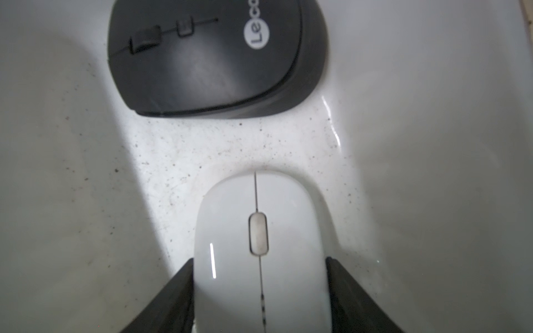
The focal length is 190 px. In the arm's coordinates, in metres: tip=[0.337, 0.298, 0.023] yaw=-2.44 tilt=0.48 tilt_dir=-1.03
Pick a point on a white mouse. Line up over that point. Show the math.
White mouse: at (261, 290)
Where the gripper would land: (264, 271)
Gap right in the picture ~ -0.003 m
Gap up in the picture ~ 0.005 m (as if seen from straight overhead; perspective puts the point's pixel below the landing spot)
Picture right, in the arm's axes = (cos(yaw), sin(yaw)) = (cos(-2.44), sin(-2.44)) = (-0.764, -0.645)
Picture up, in the arm's axes = (-sin(yaw), cos(yaw)) = (0.645, -0.764)
Move = gap right * picture right + gap up * picture up = -0.003 * (-0.764, -0.645) + 0.005 * (0.645, -0.764) = (0.006, -0.002) m
Target = tip + move = (0.337, 0.298) + (0.006, -0.002) = (0.343, 0.296) m
Length of the move = sqrt(0.006**2 + (-0.002)**2) = 0.006 m
Lined up before moving (within 0.02 m)? 0.006 < 0.02, so yes
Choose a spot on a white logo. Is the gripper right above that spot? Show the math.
White logo: at (256, 27)
Where the gripper would land: (264, 271)
Gap right in the picture ~ -0.005 m
Gap up in the picture ~ 0.099 m
Picture right, in the arm's axes = (cos(yaw), sin(yaw)) = (cos(-2.44), sin(-2.44)) = (-0.764, -0.645)
Picture up, in the arm's axes = (-sin(yaw), cos(yaw)) = (0.645, -0.764)
Move = gap right * picture right + gap up * picture up = -0.005 * (-0.764, -0.645) + 0.099 * (0.645, -0.764) = (0.068, -0.072) m
Target = tip + move = (0.337, 0.298) + (0.068, -0.072) = (0.405, 0.226) m
Length of the move = sqrt(0.068**2 + (-0.072)**2) = 0.099 m
Lined up (within 0.02 m)? 0.099 >= 0.02, so no
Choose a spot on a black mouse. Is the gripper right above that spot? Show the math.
Black mouse: at (213, 58)
Where the gripper would land: (264, 271)
Gap right in the picture ~ -0.022 m
Gap up in the picture ~ 0.089 m
Picture right, in the arm's axes = (cos(yaw), sin(yaw)) = (cos(-2.44), sin(-2.44)) = (-0.764, -0.645)
Picture up, in the arm's axes = (-sin(yaw), cos(yaw)) = (0.645, -0.764)
Move = gap right * picture right + gap up * picture up = -0.022 * (-0.764, -0.645) + 0.089 * (0.645, -0.764) = (0.074, -0.054) m
Target = tip + move = (0.337, 0.298) + (0.074, -0.054) = (0.411, 0.244) m
Length of the move = sqrt(0.074**2 + (-0.054)**2) = 0.092 m
Lined up (within 0.02 m)? 0.092 >= 0.02, so no
